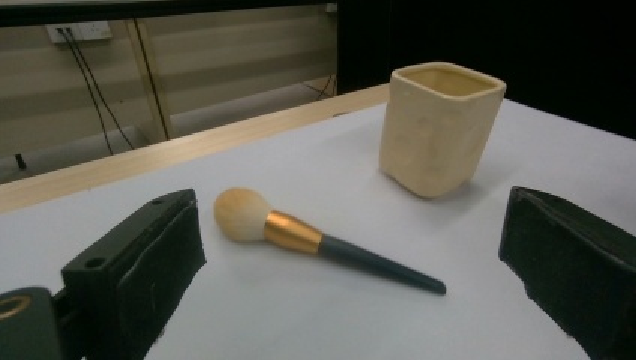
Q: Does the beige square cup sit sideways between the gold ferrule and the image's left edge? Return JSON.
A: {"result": "no"}
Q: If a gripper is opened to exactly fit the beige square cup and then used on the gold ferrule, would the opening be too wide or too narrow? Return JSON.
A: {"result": "too wide"}
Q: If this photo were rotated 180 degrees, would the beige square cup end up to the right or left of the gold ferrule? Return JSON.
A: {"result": "left"}
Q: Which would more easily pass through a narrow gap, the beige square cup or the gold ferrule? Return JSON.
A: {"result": "the gold ferrule"}
